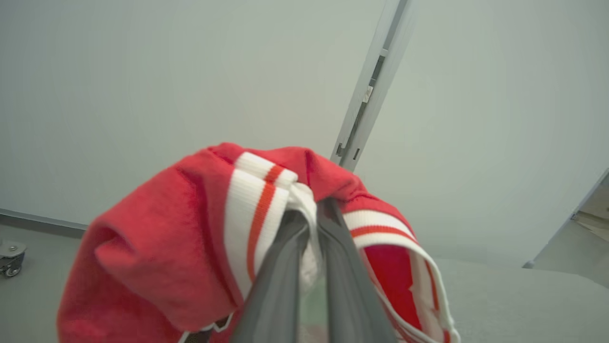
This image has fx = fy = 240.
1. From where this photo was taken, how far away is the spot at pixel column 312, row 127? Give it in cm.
63.8 centimeters.
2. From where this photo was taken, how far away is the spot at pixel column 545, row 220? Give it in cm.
87.5 centimeters.
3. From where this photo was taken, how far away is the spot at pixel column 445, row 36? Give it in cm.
56.8 centimeters.
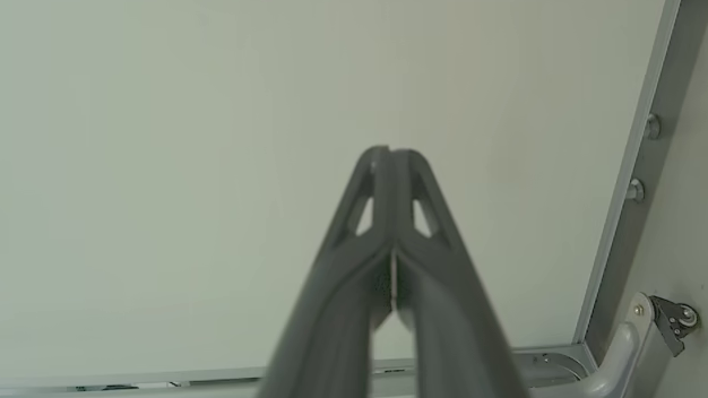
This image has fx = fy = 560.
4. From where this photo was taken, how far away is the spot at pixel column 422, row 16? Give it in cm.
63.7 centimeters.
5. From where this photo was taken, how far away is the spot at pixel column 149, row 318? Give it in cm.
88.1 centimeters.
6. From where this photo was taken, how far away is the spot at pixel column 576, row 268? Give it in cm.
88.9 centimeters.
